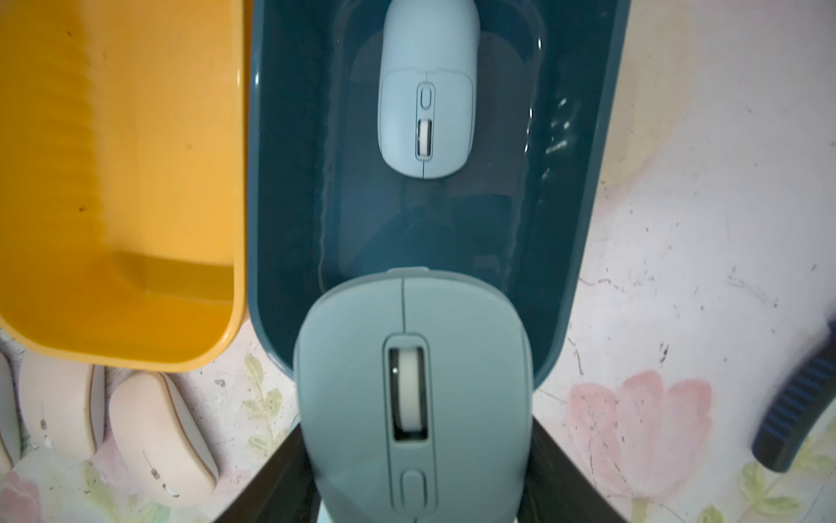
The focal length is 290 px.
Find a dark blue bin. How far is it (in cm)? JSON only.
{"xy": [344, 220], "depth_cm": 20.5}
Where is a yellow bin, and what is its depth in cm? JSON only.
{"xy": [123, 79], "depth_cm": 20.4}
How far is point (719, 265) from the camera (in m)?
0.196
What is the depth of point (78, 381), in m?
0.225
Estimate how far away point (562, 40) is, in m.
0.163
